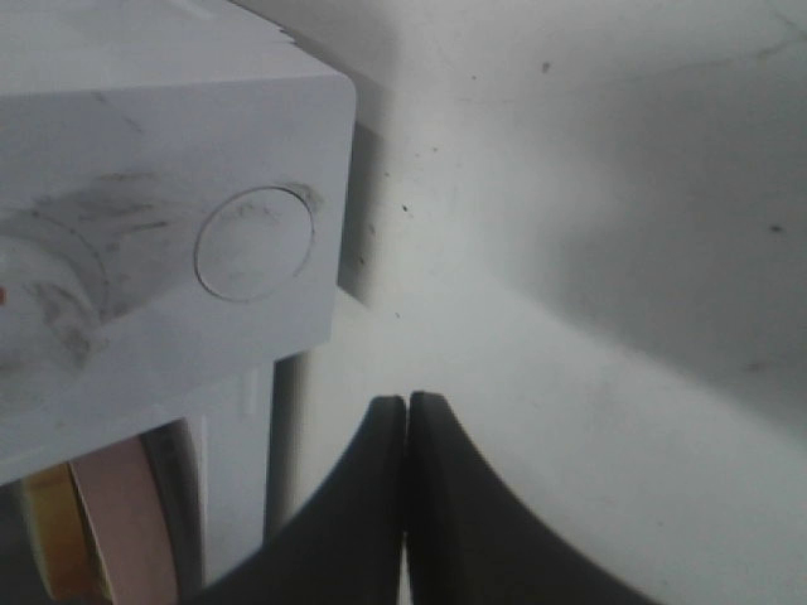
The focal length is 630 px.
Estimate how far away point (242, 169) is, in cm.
15.7
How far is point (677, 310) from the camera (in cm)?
13.1
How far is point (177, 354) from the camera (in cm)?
17.3
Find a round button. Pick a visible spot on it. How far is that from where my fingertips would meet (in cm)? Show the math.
Where the fingertips would meet: pixel (404, 442), depth ≈ 12.0 cm
Round button: pixel (254, 245), depth ≈ 17.1 cm
Forward = object depth - fingertip depth = 17.1 - 12.0 = 5.1 cm
Right of the fingertips ≈ -4.1 cm
Down from the fingertips ≈ -4.0 cm
Total distance = √(forward² + right² + down²) = √(5.1² + (-4.1)² + (-4.0)²) = 7.7 cm
